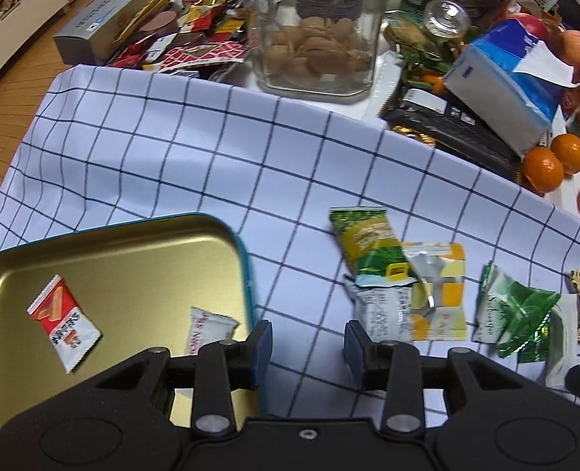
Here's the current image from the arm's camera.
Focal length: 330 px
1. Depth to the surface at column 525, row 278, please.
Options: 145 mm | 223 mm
223 mm
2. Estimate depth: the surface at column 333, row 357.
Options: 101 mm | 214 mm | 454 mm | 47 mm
214 mm
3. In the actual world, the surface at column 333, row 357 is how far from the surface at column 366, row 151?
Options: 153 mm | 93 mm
153 mm
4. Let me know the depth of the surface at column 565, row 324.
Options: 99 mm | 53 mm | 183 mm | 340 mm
183 mm
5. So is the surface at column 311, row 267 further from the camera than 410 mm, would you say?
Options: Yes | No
No
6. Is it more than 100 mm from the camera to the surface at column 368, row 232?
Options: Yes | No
Yes
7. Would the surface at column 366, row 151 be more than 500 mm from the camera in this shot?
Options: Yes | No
No
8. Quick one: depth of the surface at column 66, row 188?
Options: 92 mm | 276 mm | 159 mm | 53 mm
276 mm
